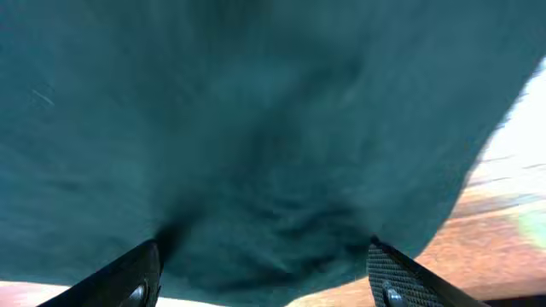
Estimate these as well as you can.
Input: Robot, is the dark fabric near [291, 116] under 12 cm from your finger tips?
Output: Yes.
